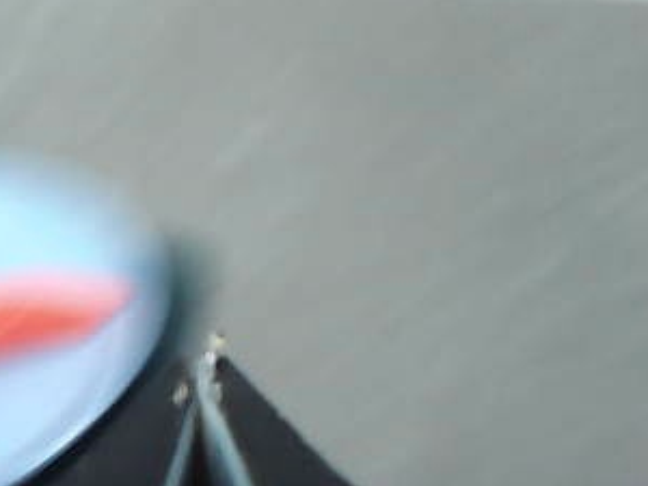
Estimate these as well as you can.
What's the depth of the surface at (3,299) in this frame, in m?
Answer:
The estimated depth of the surface at (3,299) from the camera is 0.386 m.
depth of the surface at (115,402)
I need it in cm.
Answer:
Looking through the camera, the surface at (115,402) is about 39.1 cm away.
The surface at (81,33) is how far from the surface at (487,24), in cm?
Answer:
The distance of the surface at (487,24) from the surface at (81,33) is about 28.4 cm.
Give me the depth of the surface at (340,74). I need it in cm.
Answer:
The distance between the lens and the surface at (340,74) is 62.6 cm.
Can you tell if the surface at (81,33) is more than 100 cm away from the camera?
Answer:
no
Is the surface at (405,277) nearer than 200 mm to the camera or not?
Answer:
no
